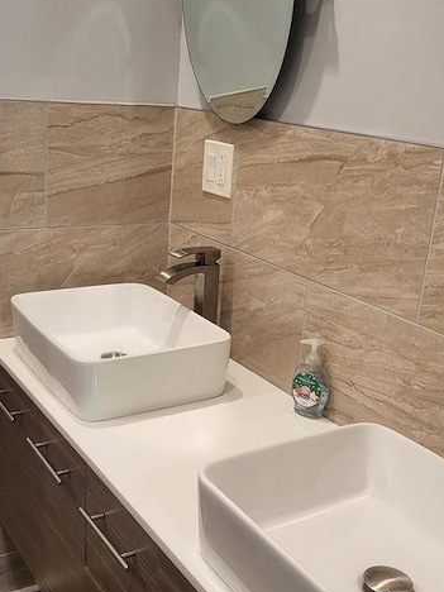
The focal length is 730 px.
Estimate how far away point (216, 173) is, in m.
1.799
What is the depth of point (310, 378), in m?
1.521
